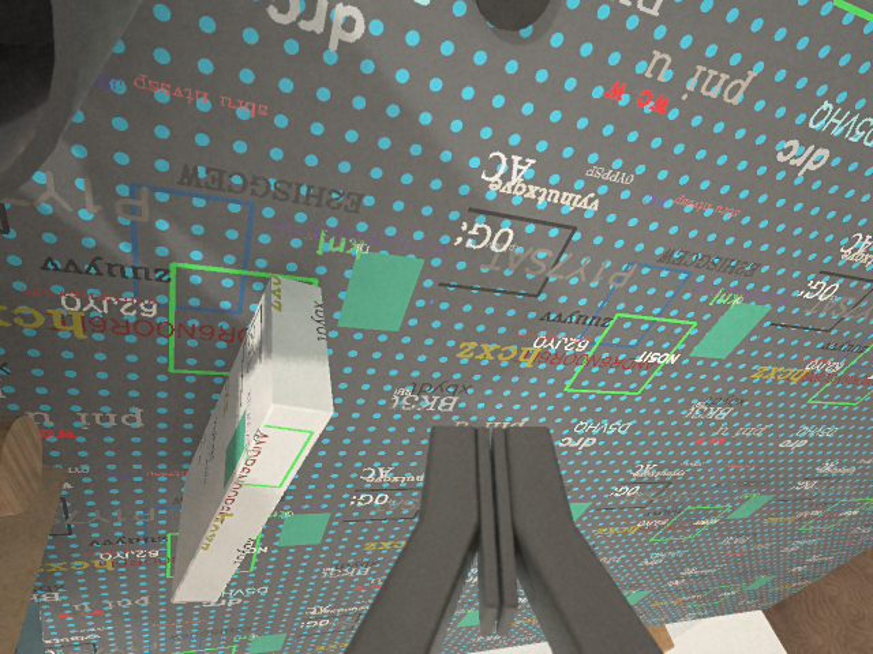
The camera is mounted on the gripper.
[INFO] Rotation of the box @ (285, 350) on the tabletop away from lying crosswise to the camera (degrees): 61 degrees
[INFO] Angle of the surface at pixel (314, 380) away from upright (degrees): 0 degrees
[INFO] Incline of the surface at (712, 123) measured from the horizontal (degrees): 0 degrees
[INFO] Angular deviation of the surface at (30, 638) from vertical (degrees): 44 degrees
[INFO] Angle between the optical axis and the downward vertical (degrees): 46 degrees
